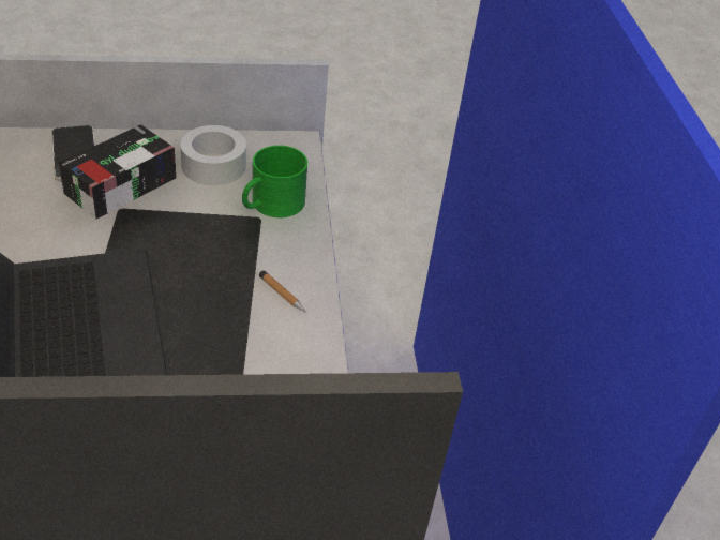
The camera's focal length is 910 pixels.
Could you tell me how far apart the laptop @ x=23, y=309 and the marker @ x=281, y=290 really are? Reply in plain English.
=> The straight-line distance between the laptop @ x=23, y=309 and the marker @ x=281, y=290 is 38 centimetres.
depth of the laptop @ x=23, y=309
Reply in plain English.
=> The laptop @ x=23, y=309 appears at a camera distance of 131 centimetres.
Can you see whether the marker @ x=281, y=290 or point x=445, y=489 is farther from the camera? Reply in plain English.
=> Of the marker @ x=281, y=290 and point x=445, y=489, the more remote from the camera is point x=445, y=489.
